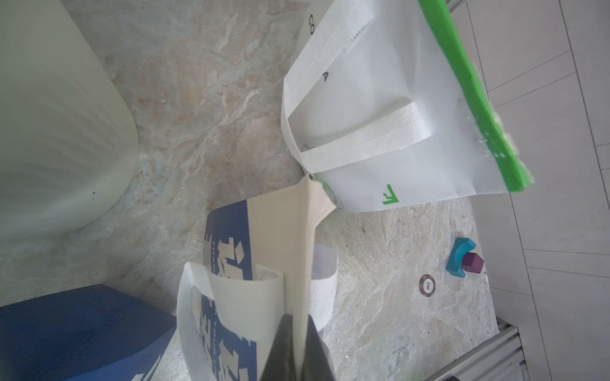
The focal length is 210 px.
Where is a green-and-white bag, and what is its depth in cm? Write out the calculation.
Pixel: (392, 126)
Endpoints: (281, 113), (482, 86)
Apparent span = sqrt((482 - 281)^2 + (113 - 86)^2) = 203 px
Actual span ≈ 16.2 cm
Distance from the camera = focal length * actual span / apparent span = 210 * 16.2 / 203 = 16.8 cm
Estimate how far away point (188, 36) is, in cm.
32.4
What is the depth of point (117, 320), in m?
0.205
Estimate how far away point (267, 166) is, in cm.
34.4
